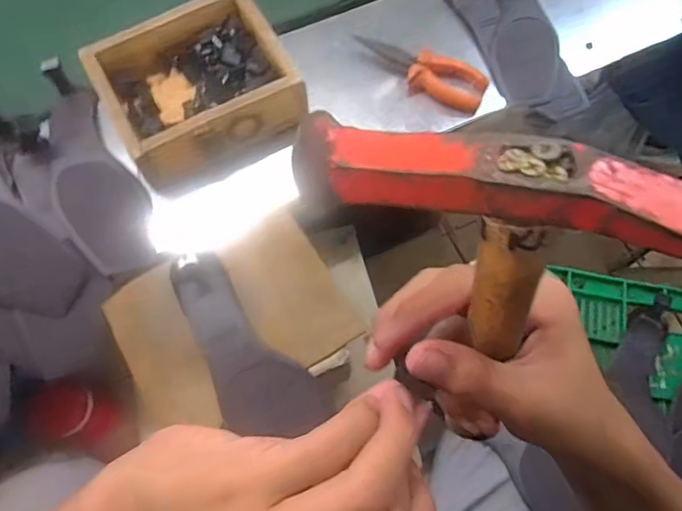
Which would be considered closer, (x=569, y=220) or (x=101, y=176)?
(x=569, y=220)

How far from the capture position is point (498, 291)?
0.203 metres

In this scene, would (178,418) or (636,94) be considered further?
(636,94)

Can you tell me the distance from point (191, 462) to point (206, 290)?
269 mm

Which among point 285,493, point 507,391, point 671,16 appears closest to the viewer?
point 285,493

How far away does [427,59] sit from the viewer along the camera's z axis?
1.915ft

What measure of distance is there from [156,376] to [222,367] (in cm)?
6.4

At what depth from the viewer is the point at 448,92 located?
579 millimetres

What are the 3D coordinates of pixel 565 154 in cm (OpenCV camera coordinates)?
(6.7, -3.0, 16.1)

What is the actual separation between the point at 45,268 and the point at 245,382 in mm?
217

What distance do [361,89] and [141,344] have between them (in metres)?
0.350

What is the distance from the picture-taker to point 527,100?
1.950 feet

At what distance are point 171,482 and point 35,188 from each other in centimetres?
41.3

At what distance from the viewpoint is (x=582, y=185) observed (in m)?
0.152

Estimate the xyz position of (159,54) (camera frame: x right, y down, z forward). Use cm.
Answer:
(-19.4, -21.6, 58.1)

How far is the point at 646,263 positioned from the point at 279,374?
1157mm

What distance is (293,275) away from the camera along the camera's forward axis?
476 millimetres

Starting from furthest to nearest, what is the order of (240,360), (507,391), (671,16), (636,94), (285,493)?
(636,94) → (671,16) → (240,360) → (507,391) → (285,493)

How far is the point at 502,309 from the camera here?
0.683 ft

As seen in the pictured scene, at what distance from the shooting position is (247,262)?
1.573ft

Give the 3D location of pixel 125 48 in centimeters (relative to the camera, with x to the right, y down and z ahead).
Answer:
(-21.9, -21.0, 55.2)

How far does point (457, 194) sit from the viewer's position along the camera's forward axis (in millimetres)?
168

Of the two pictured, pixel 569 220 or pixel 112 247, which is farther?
pixel 112 247
